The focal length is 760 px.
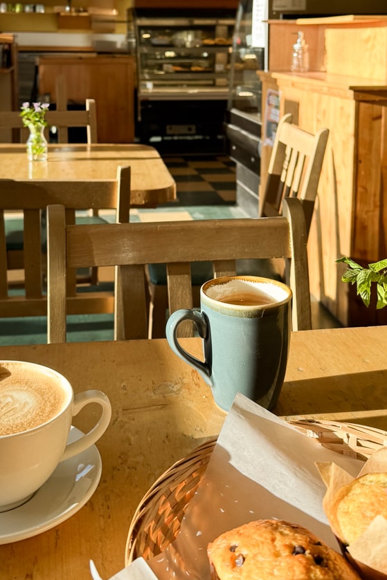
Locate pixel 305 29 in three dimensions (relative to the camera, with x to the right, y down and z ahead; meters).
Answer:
(0.67, -1.55, 4.56)

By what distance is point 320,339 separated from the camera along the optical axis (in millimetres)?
1131

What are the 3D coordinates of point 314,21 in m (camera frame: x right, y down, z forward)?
(0.60, -1.34, 3.81)

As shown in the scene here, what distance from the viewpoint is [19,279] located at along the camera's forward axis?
3713 millimetres

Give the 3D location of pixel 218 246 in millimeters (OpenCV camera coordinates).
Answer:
(43, -75, 1312)

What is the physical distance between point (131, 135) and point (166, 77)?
0.88m

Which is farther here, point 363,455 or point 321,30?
point 321,30

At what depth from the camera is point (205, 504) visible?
642 mm

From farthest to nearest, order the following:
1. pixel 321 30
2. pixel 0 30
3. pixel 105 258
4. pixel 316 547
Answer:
pixel 0 30, pixel 321 30, pixel 105 258, pixel 316 547

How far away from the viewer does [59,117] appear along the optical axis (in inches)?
143

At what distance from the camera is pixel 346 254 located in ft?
10.5

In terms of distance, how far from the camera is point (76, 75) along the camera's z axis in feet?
28.2

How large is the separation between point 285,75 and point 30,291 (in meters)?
2.42

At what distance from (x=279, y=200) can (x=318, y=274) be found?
113cm

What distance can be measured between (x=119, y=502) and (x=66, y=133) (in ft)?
10.9

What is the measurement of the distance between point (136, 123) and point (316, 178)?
8725mm

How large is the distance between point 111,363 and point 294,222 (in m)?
0.46

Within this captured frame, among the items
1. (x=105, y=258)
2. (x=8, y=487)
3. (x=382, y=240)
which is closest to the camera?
(x=8, y=487)

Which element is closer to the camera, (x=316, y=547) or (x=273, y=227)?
(x=316, y=547)

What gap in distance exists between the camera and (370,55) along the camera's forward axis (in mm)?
3412

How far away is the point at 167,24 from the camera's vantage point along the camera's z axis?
8796 mm

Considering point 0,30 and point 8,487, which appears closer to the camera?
point 8,487

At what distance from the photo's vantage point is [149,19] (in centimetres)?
879
